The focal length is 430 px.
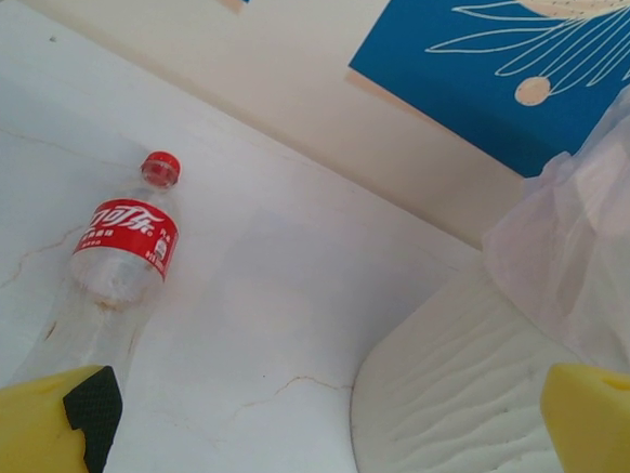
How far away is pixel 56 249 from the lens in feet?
1.040

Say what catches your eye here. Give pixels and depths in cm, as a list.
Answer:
- red-labelled bottle (127, 246): 27.9 cm

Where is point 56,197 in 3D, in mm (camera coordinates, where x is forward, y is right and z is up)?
(342, -207, 31)

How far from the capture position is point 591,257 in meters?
0.189

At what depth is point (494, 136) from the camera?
508 millimetres

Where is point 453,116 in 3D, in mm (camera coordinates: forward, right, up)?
(495, 163, 142)

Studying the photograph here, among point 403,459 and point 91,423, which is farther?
point 403,459

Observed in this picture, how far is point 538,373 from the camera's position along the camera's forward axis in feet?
0.685

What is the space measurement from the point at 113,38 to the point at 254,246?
296mm

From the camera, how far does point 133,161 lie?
40.2 centimetres

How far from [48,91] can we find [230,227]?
0.704ft

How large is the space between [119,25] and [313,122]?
0.792 ft

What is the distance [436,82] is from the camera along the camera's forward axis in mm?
470

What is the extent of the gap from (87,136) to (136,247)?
6.87 inches

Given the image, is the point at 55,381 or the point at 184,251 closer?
the point at 55,381

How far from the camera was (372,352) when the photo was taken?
0.389 m

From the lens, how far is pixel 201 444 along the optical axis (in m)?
0.287

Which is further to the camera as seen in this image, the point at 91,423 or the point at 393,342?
the point at 393,342
